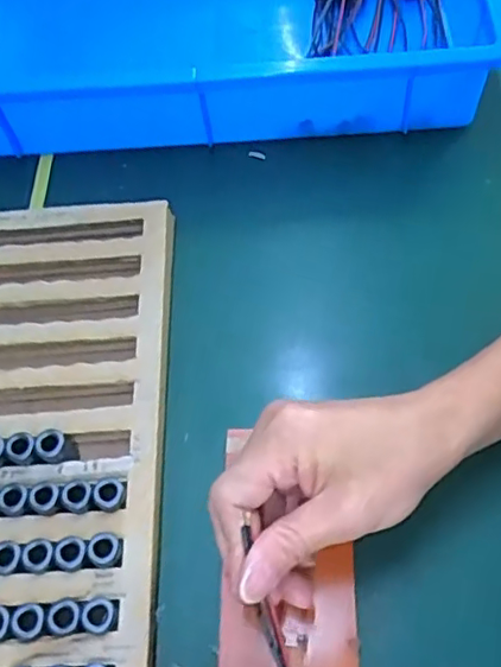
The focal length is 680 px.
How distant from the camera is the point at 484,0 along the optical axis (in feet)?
1.549

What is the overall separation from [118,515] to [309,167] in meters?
0.292

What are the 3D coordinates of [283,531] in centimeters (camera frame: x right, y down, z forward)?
(1.6, 9.2, 31.4)

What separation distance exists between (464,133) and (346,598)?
35.3 centimetres

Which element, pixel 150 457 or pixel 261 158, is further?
pixel 261 158

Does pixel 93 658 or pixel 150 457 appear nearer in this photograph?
pixel 93 658

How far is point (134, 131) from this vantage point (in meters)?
0.513

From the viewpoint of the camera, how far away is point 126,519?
37.9 cm

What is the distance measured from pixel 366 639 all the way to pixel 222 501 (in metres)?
0.118

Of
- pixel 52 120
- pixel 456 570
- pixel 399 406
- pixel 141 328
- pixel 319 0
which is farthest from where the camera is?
pixel 319 0

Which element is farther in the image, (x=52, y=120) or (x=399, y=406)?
(x=52, y=120)

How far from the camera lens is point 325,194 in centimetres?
51.3

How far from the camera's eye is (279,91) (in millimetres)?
478

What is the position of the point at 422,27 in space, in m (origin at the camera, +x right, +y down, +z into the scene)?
(0.145, -0.256, 0.571)

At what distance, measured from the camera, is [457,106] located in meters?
0.488

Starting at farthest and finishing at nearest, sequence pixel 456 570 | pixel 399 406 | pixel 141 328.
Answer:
pixel 141 328
pixel 456 570
pixel 399 406

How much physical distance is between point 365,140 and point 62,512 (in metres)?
0.345

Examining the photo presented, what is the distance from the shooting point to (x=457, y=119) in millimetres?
504

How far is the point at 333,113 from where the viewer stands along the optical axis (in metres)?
0.499

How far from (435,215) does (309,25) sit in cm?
21.2

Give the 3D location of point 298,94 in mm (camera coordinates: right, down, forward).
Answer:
(34, -167, 480)

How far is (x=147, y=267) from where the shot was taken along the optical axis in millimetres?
454

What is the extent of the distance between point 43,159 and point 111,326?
7.26 inches
